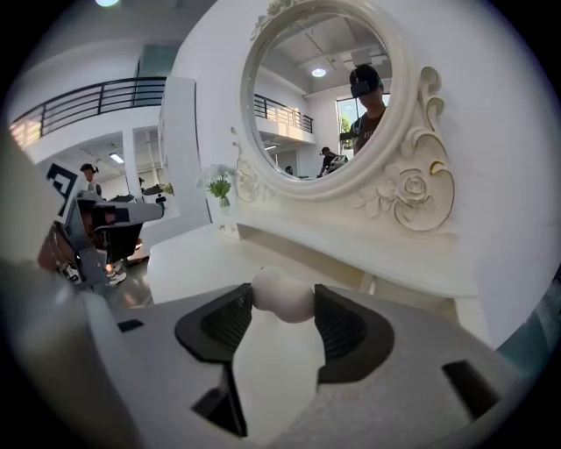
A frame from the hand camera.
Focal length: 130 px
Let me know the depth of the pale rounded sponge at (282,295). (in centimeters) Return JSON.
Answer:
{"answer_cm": 9.9}
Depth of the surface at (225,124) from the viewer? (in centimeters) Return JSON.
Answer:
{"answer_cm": 47.9}
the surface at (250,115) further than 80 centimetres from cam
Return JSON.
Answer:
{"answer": false}
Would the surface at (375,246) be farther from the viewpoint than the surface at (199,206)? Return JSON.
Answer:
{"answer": false}
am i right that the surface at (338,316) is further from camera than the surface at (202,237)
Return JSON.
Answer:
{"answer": false}
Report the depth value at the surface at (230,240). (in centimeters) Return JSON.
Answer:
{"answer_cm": 44.6}
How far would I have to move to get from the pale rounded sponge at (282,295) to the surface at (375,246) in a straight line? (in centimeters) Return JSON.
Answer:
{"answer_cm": 18.9}
